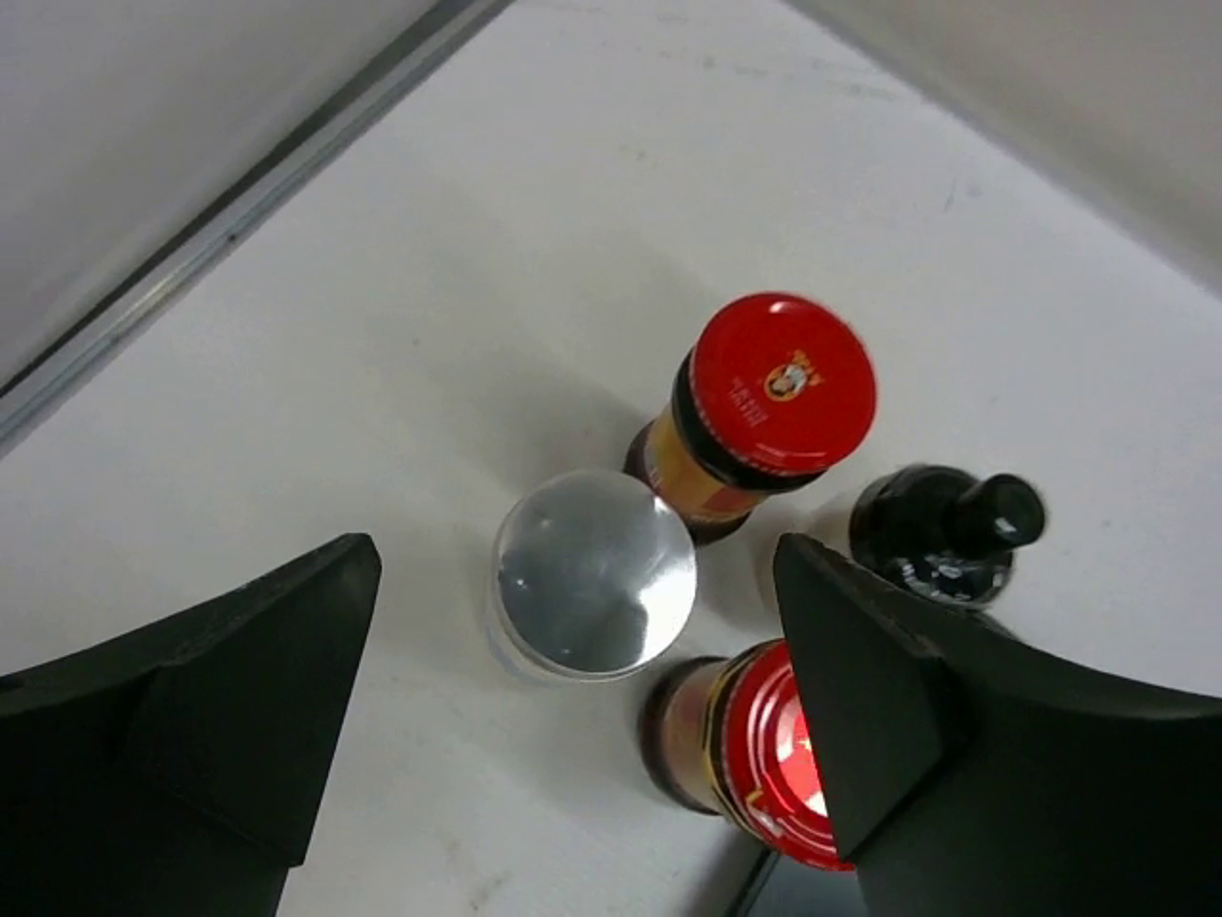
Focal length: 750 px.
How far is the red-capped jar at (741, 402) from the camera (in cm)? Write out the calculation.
Real size ≈ 5.8 cm
Opposite edges: (691, 351), (814, 477)
Apparent size = √((814 − 691)² + (477 − 351)²) = 176 px
Distance from the camera = focal length × real size / apparent size = 750 × 5.8 / 176 = 24.7 cm
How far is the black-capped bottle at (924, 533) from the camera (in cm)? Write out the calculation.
Real size ≈ 5.9 cm
Opposite edges: (850, 525), (1024, 545)
Apparent size = √((1024 − 850)² + (545 − 525)²) = 175 px
Distance from the camera = focal length × real size / apparent size = 750 × 5.9 / 175 = 25.3 cm
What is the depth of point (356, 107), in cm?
41.8
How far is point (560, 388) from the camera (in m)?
0.382
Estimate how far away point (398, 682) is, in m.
0.328
